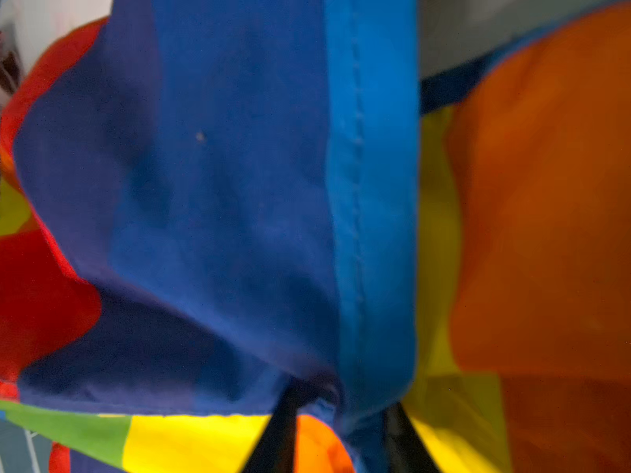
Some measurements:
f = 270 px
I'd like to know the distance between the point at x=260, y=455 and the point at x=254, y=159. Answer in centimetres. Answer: That's roughly 6.7 centimetres.
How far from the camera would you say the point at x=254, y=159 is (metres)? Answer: About 0.065 metres from the camera.
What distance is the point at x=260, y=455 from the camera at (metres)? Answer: Depth: 0.064 metres.
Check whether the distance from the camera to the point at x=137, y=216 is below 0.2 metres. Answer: Yes.
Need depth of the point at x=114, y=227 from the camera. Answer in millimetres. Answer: 85 millimetres from the camera.
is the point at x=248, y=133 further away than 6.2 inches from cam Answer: No.
